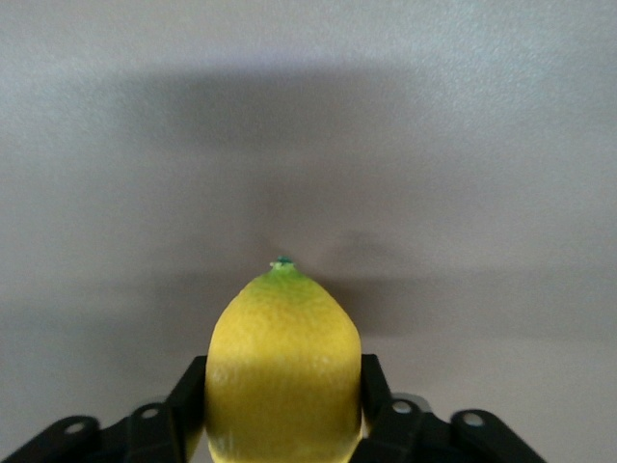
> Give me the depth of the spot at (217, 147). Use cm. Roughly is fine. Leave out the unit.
17
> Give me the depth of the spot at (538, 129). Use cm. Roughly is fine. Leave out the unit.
15
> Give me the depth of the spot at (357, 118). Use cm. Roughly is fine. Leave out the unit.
16
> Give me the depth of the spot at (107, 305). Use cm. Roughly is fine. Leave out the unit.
21
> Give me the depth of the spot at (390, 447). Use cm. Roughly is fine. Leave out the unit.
9
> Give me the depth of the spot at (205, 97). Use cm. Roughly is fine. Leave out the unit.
16
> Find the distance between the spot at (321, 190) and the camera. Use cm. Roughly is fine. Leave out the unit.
17
